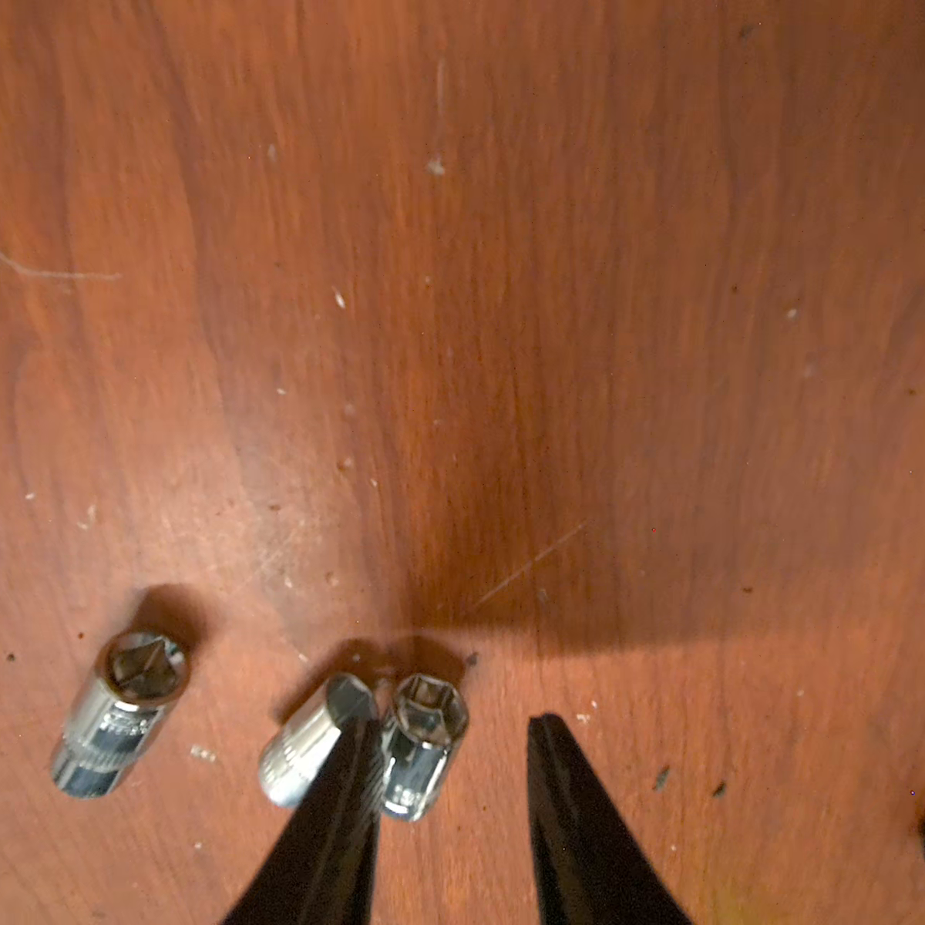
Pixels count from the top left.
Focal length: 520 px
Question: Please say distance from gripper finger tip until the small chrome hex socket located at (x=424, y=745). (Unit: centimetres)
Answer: 0.8

